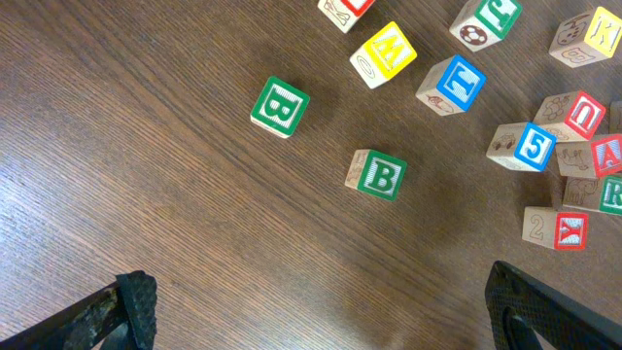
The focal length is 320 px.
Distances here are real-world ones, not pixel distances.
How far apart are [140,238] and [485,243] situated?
10.98 inches

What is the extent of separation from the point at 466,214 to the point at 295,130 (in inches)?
6.34

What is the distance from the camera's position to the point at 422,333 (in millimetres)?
268

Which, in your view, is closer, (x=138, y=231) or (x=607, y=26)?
(x=138, y=231)

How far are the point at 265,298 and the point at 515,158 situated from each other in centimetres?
22.1

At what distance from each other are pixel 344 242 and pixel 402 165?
7.7 centimetres

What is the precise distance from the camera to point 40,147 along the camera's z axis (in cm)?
21.0

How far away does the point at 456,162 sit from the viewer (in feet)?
0.865

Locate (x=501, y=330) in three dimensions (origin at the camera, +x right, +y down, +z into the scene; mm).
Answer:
(49, 40, 81)

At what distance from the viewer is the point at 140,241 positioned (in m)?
0.225

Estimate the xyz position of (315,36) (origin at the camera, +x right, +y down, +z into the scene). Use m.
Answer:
(0.003, -0.105, 0.238)

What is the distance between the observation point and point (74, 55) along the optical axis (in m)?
0.211

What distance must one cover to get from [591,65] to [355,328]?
0.311 m

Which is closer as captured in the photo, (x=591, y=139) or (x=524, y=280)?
(x=524, y=280)

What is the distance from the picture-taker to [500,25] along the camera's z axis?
23.0 centimetres

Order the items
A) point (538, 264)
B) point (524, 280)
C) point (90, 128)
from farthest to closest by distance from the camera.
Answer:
point (538, 264), point (90, 128), point (524, 280)

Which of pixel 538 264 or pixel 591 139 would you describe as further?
pixel 538 264

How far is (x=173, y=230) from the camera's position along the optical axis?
22.8 cm

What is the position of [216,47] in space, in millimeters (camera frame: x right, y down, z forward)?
(-69, -92, 226)

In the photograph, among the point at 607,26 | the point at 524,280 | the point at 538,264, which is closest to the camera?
the point at 524,280

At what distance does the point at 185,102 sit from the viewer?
22.5 centimetres

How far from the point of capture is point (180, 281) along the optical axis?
9.10 inches

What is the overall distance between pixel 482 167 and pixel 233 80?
216 millimetres
